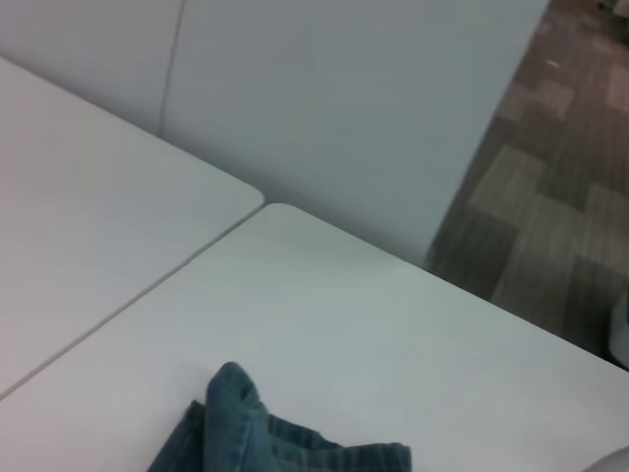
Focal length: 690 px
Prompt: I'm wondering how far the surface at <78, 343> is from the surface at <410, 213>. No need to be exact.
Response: 422 millimetres.

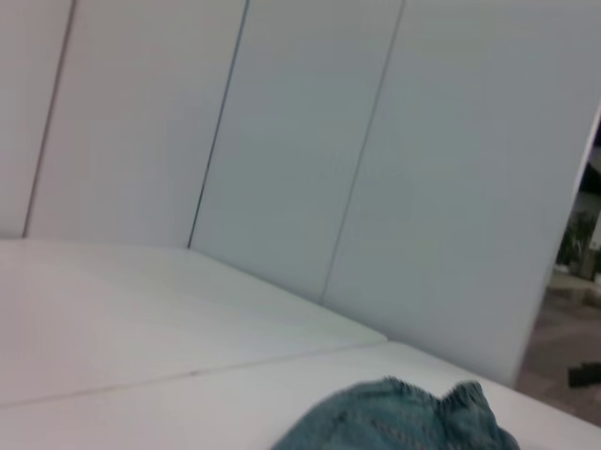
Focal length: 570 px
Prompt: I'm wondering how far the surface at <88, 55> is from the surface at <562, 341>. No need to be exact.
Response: 4285 millimetres.

